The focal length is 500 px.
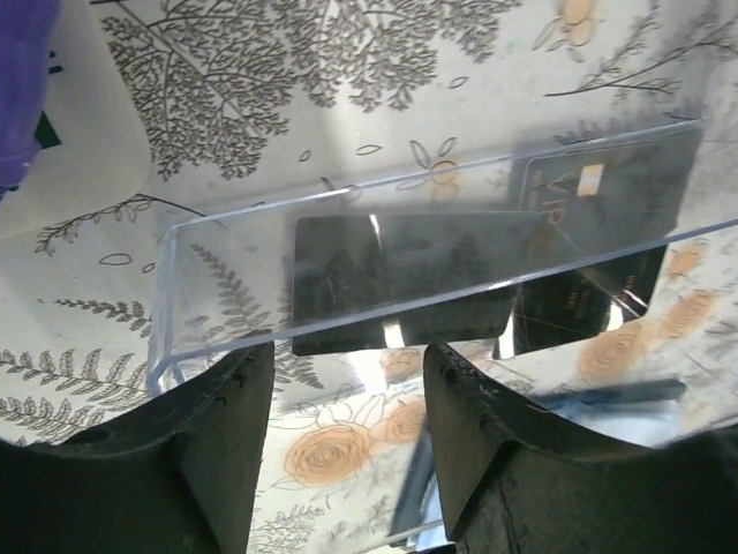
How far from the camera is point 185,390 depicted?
3.79 inches

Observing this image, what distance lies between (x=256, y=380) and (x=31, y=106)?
0.236ft

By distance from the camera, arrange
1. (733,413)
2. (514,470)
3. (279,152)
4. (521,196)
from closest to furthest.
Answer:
(514,470) → (279,152) → (521,196) → (733,413)

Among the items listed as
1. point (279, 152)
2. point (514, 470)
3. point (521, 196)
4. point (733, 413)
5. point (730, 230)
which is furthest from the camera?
point (733, 413)

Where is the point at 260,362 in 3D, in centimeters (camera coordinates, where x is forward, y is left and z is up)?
(12.0, 2.7, -2.1)

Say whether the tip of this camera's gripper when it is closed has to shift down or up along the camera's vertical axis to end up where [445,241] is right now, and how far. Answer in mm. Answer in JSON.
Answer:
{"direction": "up", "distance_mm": 32}

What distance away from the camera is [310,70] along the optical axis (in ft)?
0.437

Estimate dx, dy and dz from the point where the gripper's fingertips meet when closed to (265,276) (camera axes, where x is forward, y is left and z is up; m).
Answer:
(0.010, 0.026, 0.020)

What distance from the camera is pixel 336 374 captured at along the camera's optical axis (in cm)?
19.5

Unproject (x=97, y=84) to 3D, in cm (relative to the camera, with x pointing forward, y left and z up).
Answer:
(11.8, 6.6, 4.7)

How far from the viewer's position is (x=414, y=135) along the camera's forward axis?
0.153 m

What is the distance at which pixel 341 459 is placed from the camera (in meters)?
0.226

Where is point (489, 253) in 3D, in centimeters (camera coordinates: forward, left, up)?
(18.1, -4.3, 0.8)

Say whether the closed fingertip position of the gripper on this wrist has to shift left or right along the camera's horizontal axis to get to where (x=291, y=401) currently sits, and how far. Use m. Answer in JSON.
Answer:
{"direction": "left", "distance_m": 0.024}

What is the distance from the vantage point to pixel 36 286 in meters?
0.140

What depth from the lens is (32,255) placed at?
0.443ft

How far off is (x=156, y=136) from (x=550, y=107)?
0.121 metres

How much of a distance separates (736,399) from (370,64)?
12.71 inches

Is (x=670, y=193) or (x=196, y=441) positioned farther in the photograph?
(x=670, y=193)

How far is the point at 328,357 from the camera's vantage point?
18.9 centimetres

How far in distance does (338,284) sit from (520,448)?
10.7 cm

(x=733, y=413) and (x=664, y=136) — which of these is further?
(x=733, y=413)

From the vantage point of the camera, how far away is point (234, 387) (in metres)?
0.099

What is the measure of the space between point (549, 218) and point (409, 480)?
0.147m

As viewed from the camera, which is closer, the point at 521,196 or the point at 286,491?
the point at 521,196

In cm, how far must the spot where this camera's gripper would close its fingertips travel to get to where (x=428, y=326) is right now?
5.5

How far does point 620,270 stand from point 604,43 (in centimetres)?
9.6
